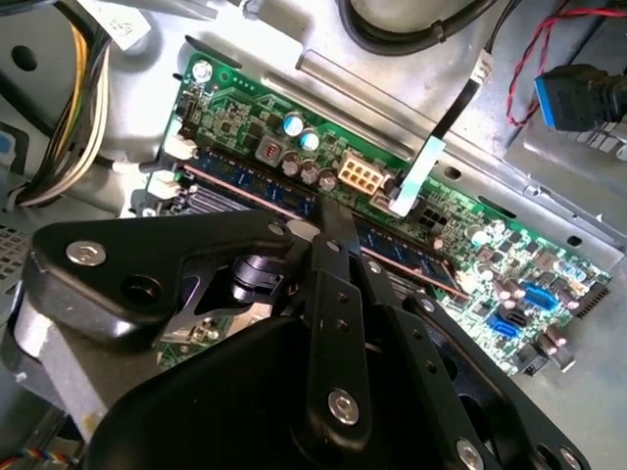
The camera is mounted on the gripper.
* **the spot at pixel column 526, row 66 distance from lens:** 177 millimeters.
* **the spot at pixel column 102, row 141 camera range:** 181 millimeters.
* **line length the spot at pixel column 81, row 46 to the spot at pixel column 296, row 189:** 104 millimeters.
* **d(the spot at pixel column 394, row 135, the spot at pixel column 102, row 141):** 138 millimeters.
